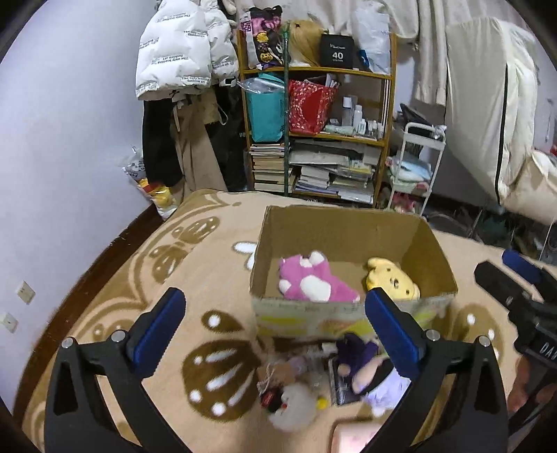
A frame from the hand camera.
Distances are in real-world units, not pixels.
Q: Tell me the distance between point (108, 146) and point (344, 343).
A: 1206 millimetres.
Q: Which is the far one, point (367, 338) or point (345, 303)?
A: Point (367, 338).
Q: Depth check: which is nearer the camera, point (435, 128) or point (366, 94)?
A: Point (435, 128).
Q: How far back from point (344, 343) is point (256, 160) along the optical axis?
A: 841 millimetres.
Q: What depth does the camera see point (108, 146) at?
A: 778 millimetres.
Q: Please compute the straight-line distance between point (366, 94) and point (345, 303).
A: 1169 millimetres.
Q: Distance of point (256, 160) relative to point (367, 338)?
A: 967 millimetres.
